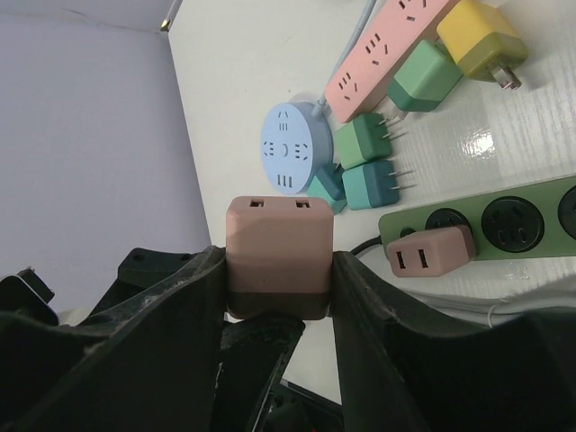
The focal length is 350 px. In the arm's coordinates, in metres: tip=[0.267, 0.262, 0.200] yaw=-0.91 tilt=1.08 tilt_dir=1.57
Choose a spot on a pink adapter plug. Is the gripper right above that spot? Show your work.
Pink adapter plug: pixel (279, 236)
Where the gripper would land: (481, 202)
Error right in the picture ~ 0.014 m (as if seen from straight overhead; perspective puts the point's pixel left of the landing spot)
Error up in the picture ~ 0.016 m (as if seen from straight overhead; perspective puts the point's pixel below the landing spot)
Picture right, in the arm's axes = (cos(yaw), sin(yaw)) = (cos(-0.91), sin(-0.91)) = (0.614, -0.790)
Picture up, in the arm's axes = (-sin(yaw), cos(yaw)) = (0.790, 0.614)
Move = error right * picture right + error up * picture up = 0.014 * (0.614, -0.790) + 0.016 * (0.790, 0.614) = (0.021, -0.001) m
New position = tip + move = (0.267, 0.262) + (0.021, -0.001) = (0.288, 0.261) m
Length of the move = sqrt(0.021**2 + (-0.001)**2) = 0.021 m
Lined up (within 0.02 m)? 0.021 >= 0.02, so no
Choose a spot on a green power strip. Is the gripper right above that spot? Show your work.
Green power strip: pixel (525, 220)
Where the gripper would land: (481, 202)
Error right in the picture ~ 0.029 m
Error up in the picture ~ -0.005 m
Picture right, in the arm's axes = (cos(yaw), sin(yaw)) = (cos(-0.91), sin(-0.91)) = (0.614, -0.790)
Picture up, in the arm's axes = (-sin(yaw), cos(yaw)) = (0.790, 0.614)
Move = error right * picture right + error up * picture up = 0.029 * (0.614, -0.790) + (-0.005) * (0.790, 0.614) = (0.014, -0.026) m
New position = tip + move = (0.267, 0.262) + (0.014, -0.026) = (0.281, 0.236) m
Length of the move = sqrt(0.014**2 + (-0.026)**2) = 0.030 m
Lined up (within 0.02 m)? 0.030 >= 0.02, so no
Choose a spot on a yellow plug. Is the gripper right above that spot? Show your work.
Yellow plug: pixel (487, 49)
Where the gripper would land: (481, 202)
Error right in the picture ~ -0.006 m
Error up in the picture ~ 0.095 m
Picture right, in the arm's axes = (cos(yaw), sin(yaw)) = (cos(-0.91), sin(-0.91)) = (0.614, -0.790)
Picture up, in the arm's axes = (-sin(yaw), cos(yaw)) = (0.790, 0.614)
Move = error right * picture right + error up * picture up = -0.006 * (0.614, -0.790) + 0.095 * (0.790, 0.614) = (0.071, 0.063) m
New position = tip + move = (0.267, 0.262) + (0.071, 0.063) = (0.338, 0.325) m
Length of the move = sqrt(0.071**2 + 0.063**2) = 0.095 m
Lined up (within 0.02 m)? 0.095 >= 0.02, so no
